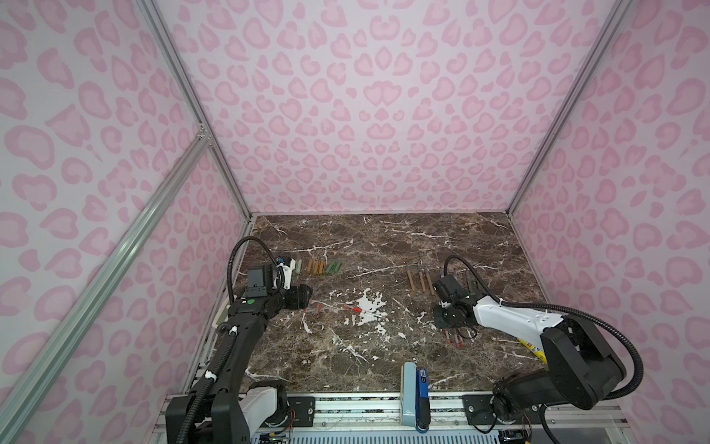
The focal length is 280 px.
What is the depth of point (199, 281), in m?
0.951
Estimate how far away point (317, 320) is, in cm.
92.1
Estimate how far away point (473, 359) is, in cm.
83.8
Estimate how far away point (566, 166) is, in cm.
94.9
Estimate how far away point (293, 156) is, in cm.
105.8
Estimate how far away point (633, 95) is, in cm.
70.6
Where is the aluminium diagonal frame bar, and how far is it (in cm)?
(200, 140), 90.7 cm
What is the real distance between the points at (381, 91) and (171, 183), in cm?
68.0
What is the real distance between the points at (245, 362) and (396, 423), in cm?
46.4
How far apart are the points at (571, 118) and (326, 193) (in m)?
0.912
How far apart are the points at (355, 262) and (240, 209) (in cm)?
57.1
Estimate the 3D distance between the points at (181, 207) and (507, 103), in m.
1.093
